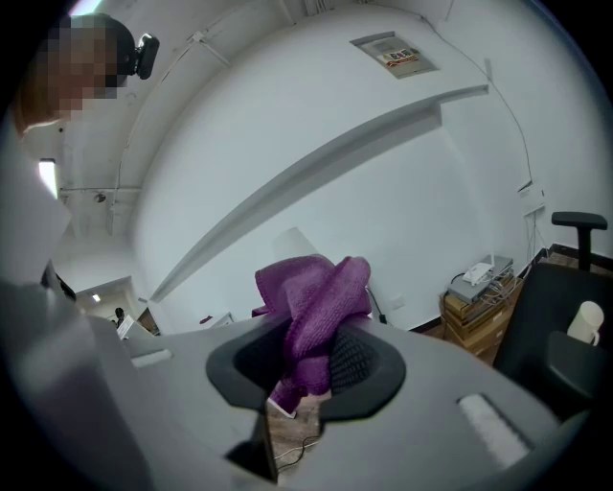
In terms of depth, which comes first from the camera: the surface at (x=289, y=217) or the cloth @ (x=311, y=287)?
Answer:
The cloth @ (x=311, y=287)
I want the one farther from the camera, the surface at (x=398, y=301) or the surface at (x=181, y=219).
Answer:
The surface at (x=181, y=219)
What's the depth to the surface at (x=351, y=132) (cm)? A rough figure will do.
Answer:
About 66 cm
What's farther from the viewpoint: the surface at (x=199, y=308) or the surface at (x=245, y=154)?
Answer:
The surface at (x=199, y=308)
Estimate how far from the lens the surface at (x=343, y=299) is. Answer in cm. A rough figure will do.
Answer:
About 9 cm
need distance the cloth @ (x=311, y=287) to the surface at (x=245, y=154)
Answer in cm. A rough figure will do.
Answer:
About 106 cm
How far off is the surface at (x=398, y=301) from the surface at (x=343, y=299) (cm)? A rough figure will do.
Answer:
About 103 cm
